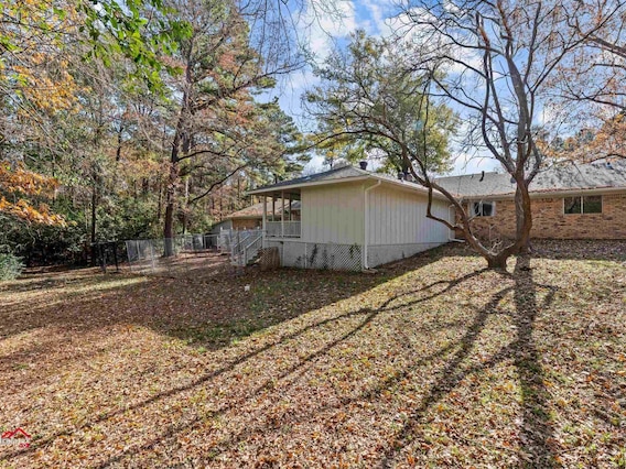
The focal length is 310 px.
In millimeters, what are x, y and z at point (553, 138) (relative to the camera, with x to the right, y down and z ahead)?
(9045, -3618, 11293)

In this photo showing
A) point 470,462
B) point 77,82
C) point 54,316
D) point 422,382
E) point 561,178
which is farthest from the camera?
point 561,178

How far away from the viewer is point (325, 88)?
38.2ft

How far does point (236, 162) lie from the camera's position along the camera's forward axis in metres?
17.2

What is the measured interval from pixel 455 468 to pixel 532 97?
8.67 meters

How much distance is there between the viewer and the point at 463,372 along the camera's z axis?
372 centimetres

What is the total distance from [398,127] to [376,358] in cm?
882

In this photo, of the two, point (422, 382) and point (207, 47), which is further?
point (207, 47)

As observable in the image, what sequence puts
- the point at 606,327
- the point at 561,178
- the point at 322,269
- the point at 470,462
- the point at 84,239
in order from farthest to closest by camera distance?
the point at 84,239
the point at 561,178
the point at 322,269
the point at 606,327
the point at 470,462

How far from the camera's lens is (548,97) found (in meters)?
10.7

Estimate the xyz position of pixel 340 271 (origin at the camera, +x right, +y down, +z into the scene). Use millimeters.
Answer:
(927, 1238, 10387)

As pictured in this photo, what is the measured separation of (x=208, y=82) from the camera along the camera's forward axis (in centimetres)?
1635

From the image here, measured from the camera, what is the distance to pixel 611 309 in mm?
5129

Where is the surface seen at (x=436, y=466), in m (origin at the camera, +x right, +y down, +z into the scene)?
(0.97, 1.81, 2.39)

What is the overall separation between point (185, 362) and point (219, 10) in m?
4.72

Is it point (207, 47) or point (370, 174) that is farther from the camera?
point (207, 47)

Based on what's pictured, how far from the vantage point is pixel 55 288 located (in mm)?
10850

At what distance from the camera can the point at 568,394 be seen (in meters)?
3.15

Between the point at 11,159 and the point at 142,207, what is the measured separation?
12.2m

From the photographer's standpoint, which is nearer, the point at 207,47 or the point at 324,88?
the point at 324,88

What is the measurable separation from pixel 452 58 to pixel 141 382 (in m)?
10.1

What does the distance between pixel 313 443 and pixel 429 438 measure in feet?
3.34

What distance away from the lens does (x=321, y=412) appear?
318cm
